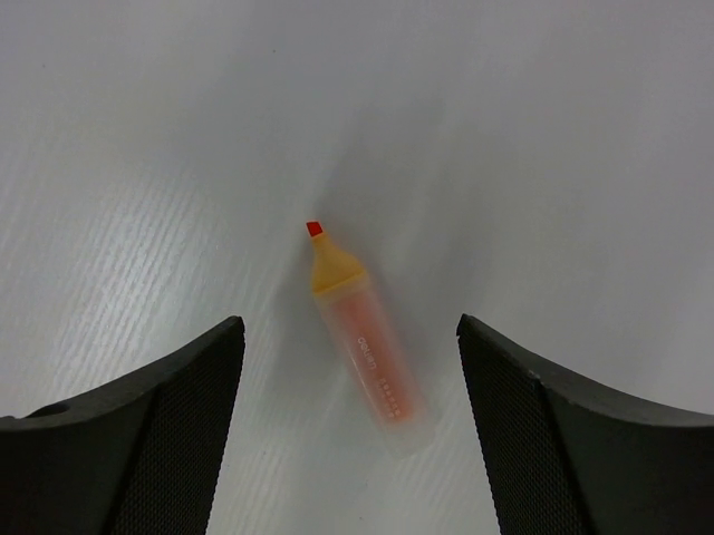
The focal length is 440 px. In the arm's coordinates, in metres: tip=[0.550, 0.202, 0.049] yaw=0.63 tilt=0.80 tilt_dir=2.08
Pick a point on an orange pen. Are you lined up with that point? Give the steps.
Orange pen: at (353, 312)
Spot straight below the gripper: (341, 314)
Offset right in the picture ~ 0.006 m
Offset up in the picture ~ 0.001 m
Picture right, in the arm's axes = (cos(yaw), sin(yaw)) = (cos(0.63), sin(0.63)) = (0.808, 0.589)
Picture up, in the arm's axes = (-sin(yaw), cos(yaw)) = (-0.589, 0.808)
Move = offset right * picture right + offset up * picture up = 0.006 * (0.808, 0.589) + 0.001 * (-0.589, 0.808) = (0.004, 0.004) m
Goal = tip + move = (0.550, 0.202) + (0.004, 0.004) = (0.554, 0.206) m
Length of the move = sqrt(0.004**2 + 0.004**2) = 0.006 m
Lined up (within 0.02 m)? 0.006 < 0.02, so yes
